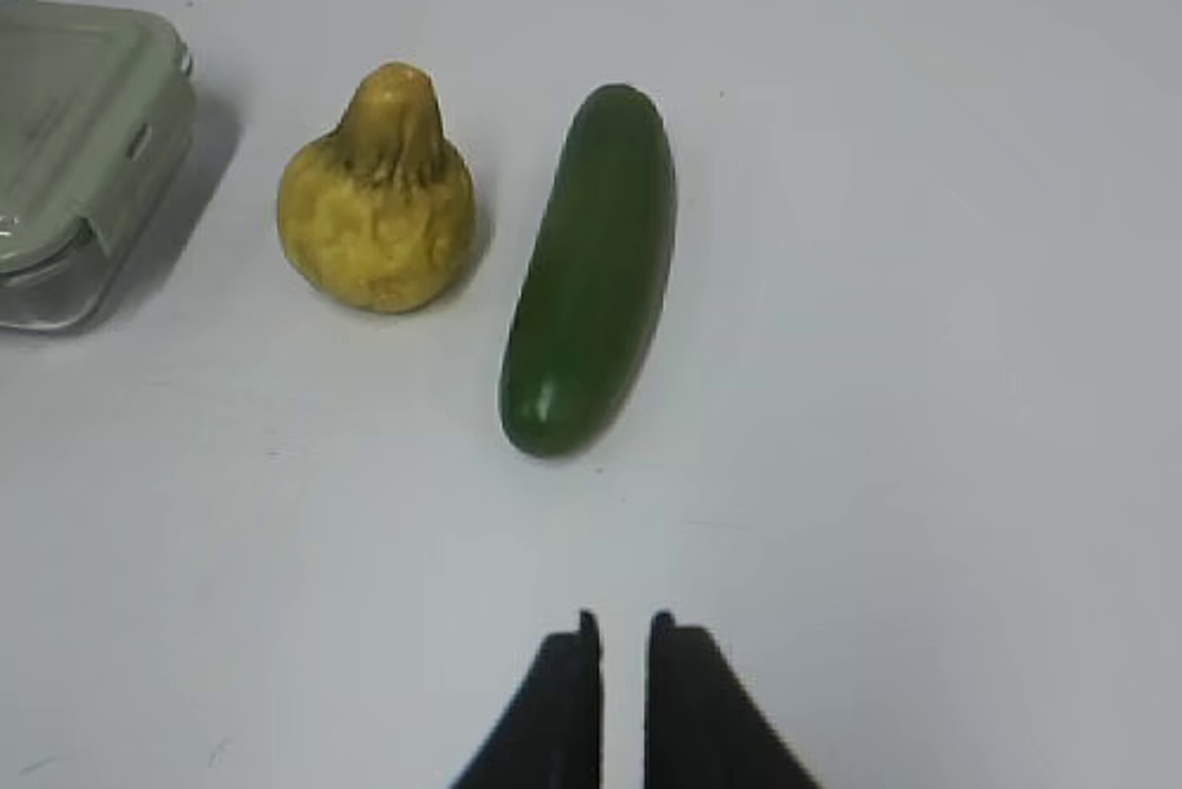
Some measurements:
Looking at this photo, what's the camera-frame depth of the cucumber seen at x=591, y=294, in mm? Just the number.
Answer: 401
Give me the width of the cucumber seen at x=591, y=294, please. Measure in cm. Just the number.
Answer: 4.9
